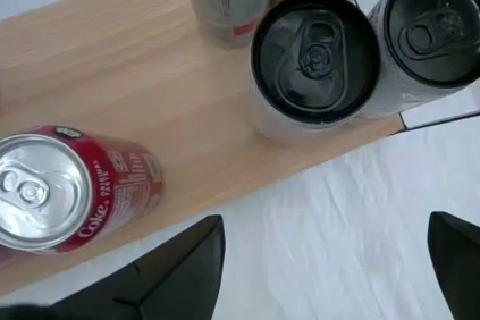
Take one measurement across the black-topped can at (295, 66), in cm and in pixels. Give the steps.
True size ≈ 5.2 cm
Endpoints: (251, 69), (379, 62)
Size in the image = √((379 − 251)² + (69 − 62)²) = 128 px
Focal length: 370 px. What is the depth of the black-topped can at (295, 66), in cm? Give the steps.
Depth = focal length × true size / size in the image = 370 × 5.2 / 128 = 15.0 cm
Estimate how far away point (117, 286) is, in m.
0.064
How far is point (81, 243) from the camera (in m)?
0.180
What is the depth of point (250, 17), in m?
0.245
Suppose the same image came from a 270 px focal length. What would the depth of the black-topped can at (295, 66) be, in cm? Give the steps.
Depth = focal length × true size / size in the image = 270 × 5.2 / 128 = 11.0 cm
